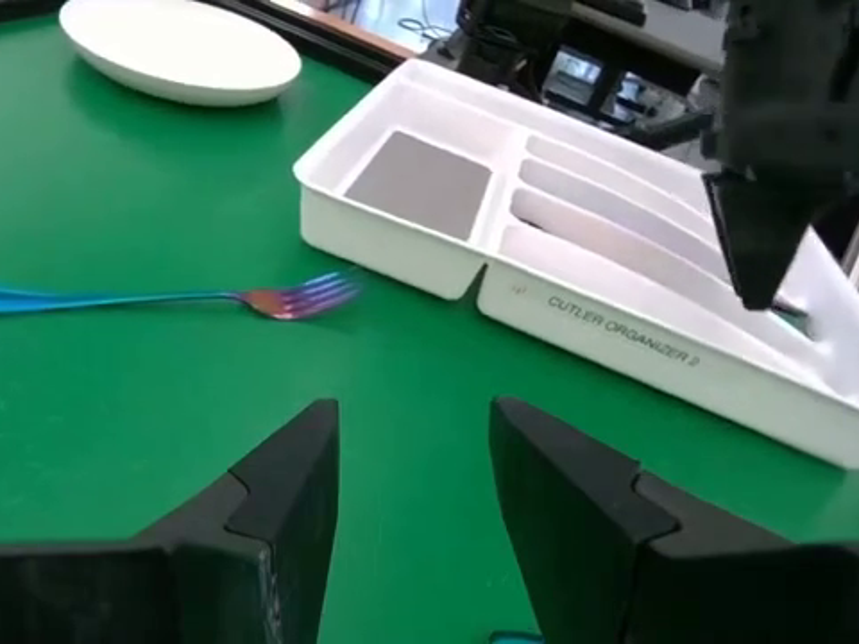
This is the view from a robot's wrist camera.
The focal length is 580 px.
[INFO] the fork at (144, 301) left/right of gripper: left
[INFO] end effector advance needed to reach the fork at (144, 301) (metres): 0.19
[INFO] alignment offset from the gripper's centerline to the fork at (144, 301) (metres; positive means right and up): -0.12, -0.03
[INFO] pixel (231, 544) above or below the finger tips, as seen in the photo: below
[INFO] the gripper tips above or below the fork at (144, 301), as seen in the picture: below
